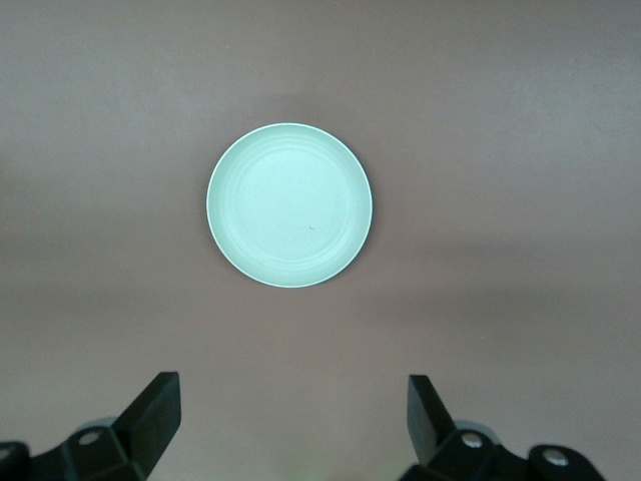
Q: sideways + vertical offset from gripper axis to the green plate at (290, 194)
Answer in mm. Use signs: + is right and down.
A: (-30, -81)
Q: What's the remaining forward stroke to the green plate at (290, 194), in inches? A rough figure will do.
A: 16
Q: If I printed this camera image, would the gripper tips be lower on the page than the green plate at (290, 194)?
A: yes
